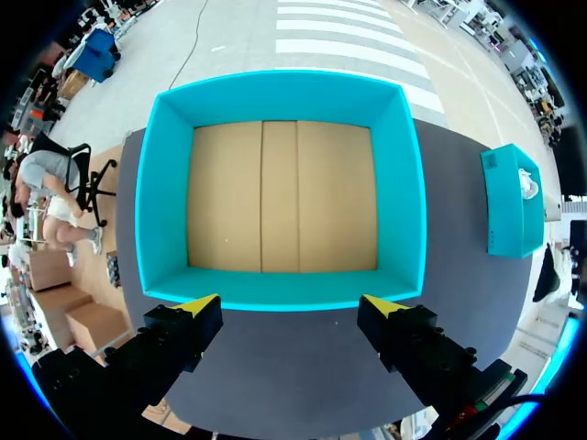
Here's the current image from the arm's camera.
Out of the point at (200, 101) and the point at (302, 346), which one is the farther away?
For the point at (200, 101) versus the point at (302, 346), the deeper object is the point at (302, 346).
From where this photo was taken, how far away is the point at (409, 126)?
From the viewpoint of this photo, the point at (409, 126) is 19.9 centimetres away.
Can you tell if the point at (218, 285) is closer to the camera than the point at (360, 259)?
Yes.
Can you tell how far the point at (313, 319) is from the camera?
Seen from the camera, the point at (313, 319) lies at a depth of 33.9 centimetres.
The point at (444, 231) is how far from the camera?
The depth at the point at (444, 231) is 34.1 centimetres.
